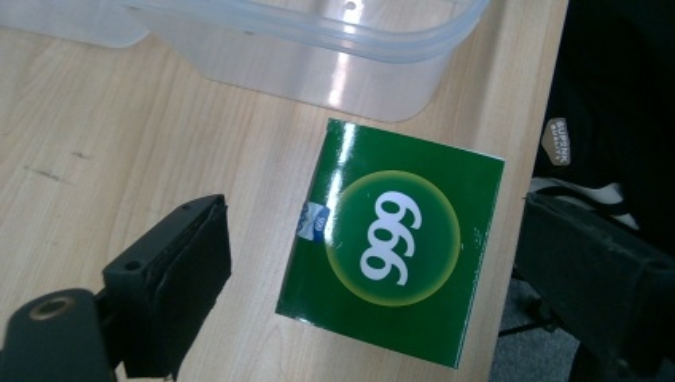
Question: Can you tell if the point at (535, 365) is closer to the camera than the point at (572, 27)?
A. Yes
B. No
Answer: B.

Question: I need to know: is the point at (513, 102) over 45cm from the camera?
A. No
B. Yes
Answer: A.

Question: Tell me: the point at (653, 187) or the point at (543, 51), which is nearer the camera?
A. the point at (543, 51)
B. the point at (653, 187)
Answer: A.

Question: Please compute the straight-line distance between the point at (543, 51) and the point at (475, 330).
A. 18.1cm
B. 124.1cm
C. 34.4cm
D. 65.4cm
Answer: A.

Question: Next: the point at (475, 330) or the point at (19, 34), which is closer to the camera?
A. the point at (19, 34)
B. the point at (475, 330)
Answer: B.

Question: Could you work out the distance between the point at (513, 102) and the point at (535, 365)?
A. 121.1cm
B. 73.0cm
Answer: B.

